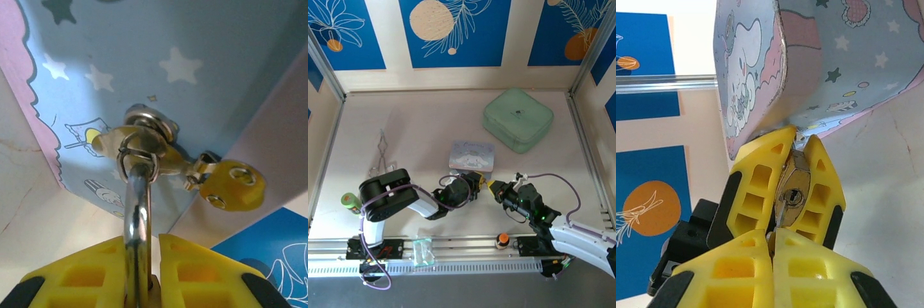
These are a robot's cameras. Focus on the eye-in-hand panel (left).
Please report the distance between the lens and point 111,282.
about 0.060 meters
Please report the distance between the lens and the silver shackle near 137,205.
about 0.060 meters
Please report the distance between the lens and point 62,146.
about 0.086 meters
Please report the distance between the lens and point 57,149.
about 0.090 meters
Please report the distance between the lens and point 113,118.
about 0.061 meters
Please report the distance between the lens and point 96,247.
about 0.079 meters
